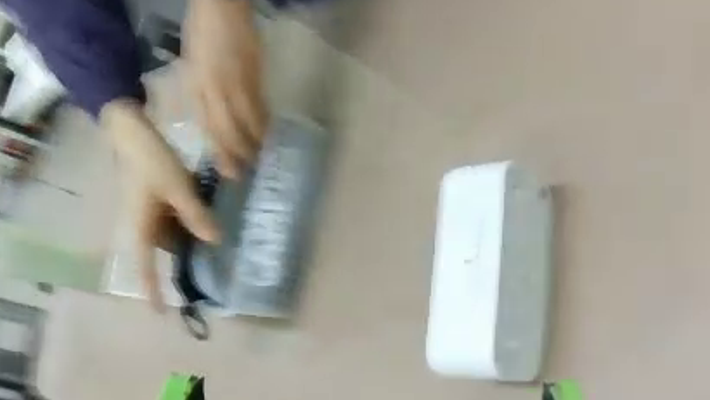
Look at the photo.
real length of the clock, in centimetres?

13.6

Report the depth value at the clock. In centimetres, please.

36.5

